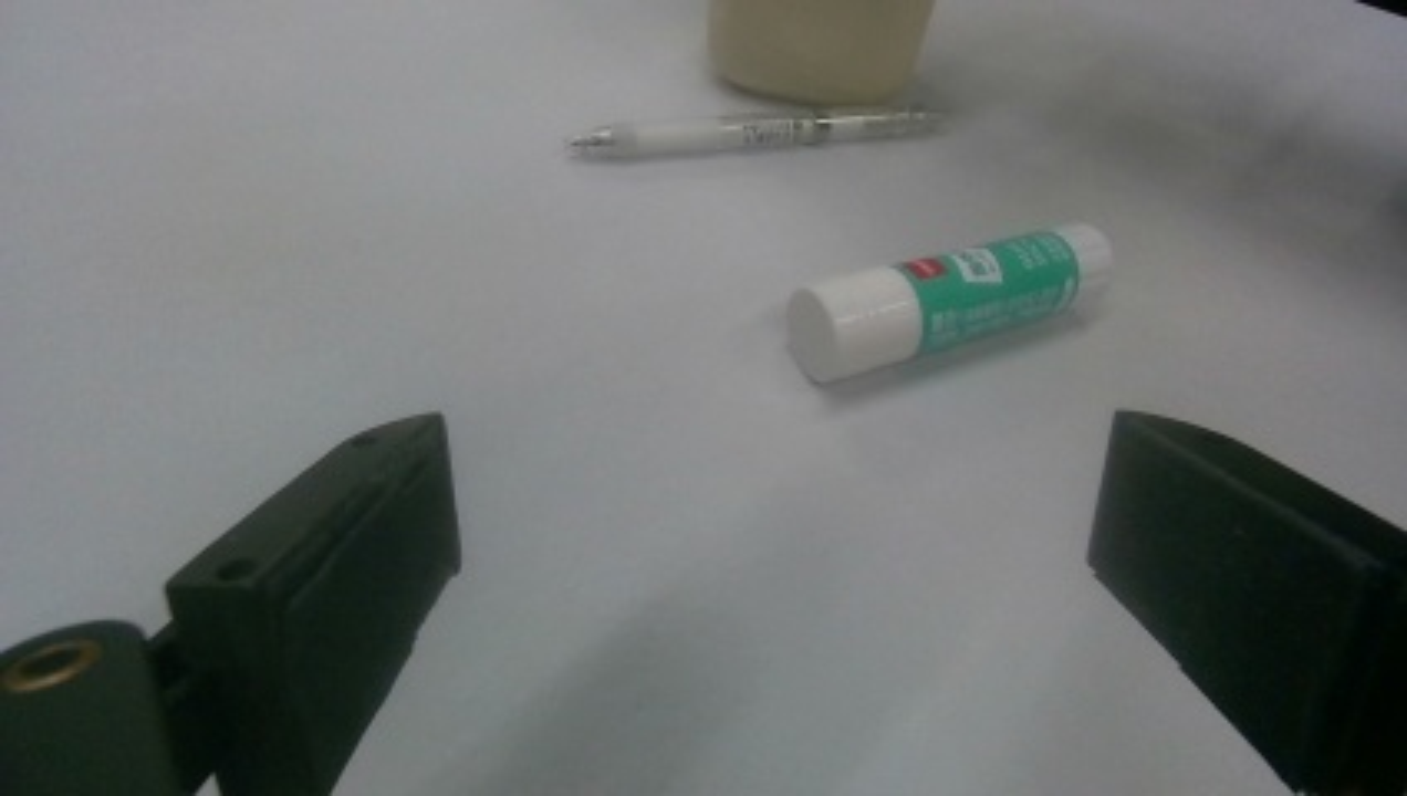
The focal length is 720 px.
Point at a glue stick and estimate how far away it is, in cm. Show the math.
Location: (881, 316)
Edges: (939, 256), (961, 339)
Span in pixels = sqrt((961 - 939)^2 + (339 - 256)^2) = 86 px
Physical span: about 2.3 cm
Distance from the camera = focal length * physical span / span in pixels = 720 * 2.3 / 86 = 19.3 cm
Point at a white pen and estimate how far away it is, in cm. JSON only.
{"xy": [744, 131], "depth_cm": 25.7}
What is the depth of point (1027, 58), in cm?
34.2
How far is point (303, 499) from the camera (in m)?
0.071
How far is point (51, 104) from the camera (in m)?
0.239
